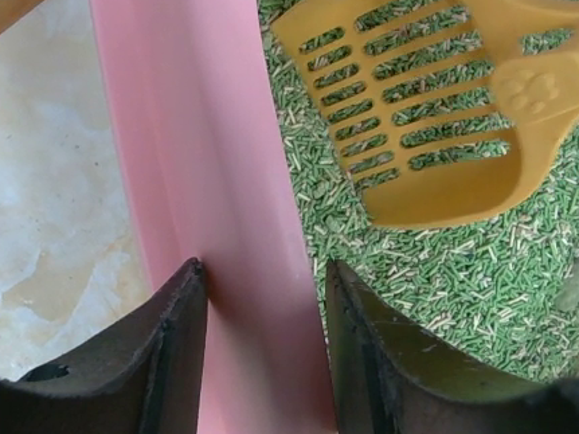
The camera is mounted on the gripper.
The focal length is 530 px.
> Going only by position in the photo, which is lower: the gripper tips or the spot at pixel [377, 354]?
The spot at pixel [377, 354]
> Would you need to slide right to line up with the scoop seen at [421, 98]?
Yes
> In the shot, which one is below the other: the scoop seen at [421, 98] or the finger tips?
The finger tips
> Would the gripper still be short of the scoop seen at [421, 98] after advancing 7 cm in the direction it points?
Yes
